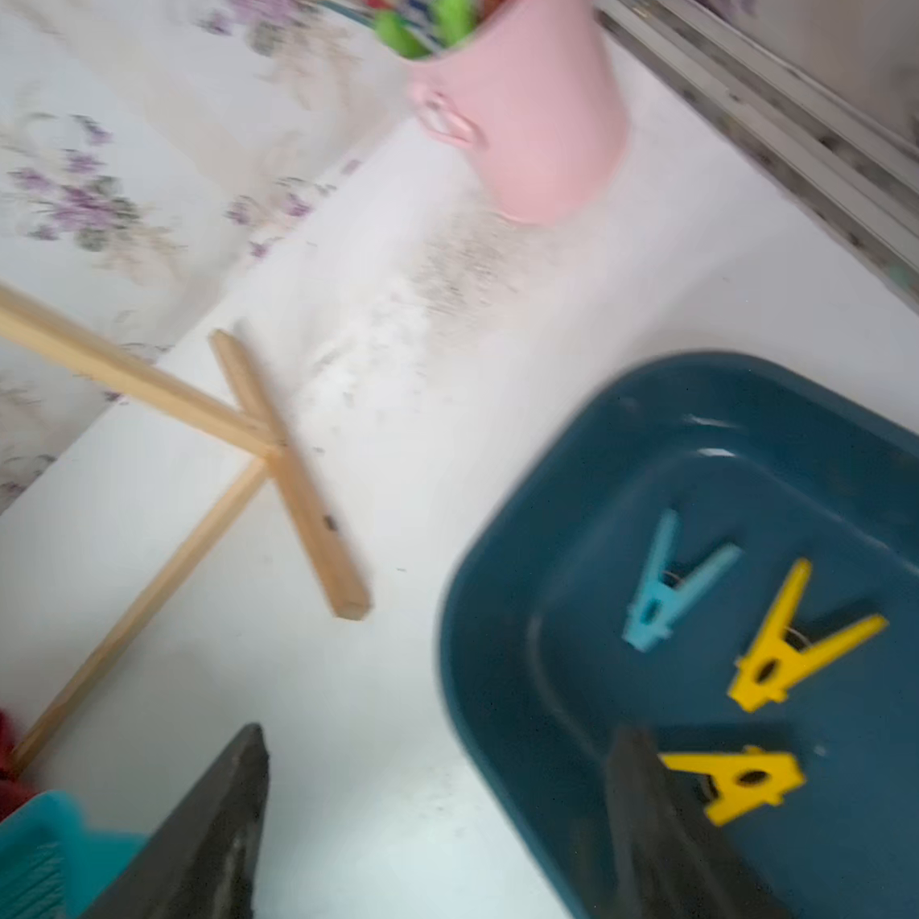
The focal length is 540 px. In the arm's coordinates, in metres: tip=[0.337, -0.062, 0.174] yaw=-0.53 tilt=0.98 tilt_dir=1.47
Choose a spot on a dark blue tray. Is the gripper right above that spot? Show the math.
Dark blue tray: pixel (490, 605)
Going straight down, the gripper lands at: (639, 720)
Offset right in the picture ≈ -0.048 m
Offset up in the picture ≈ 0.042 m
Picture right, in the arm's axes = (cos(yaw), sin(yaw)) = (cos(-0.53), sin(-0.53)) = (0.863, -0.506)
Picture up, in the arm's axes = (-sin(yaw), cos(yaw)) = (0.506, 0.863)
Move = offset right · picture right + offset up · picture up = -0.048 · (0.863, -0.506) + 0.042 · (0.506, 0.863) = (-0.020, 0.061) m
New position = tip + move = (0.337, -0.062) + (-0.020, 0.061) = (0.317, -0.001) m
Length of the move = √((-0.020)² + 0.061²) = 0.064 m
Lined up (within 0.02 m)? 0.064 ≥ 0.02, so no
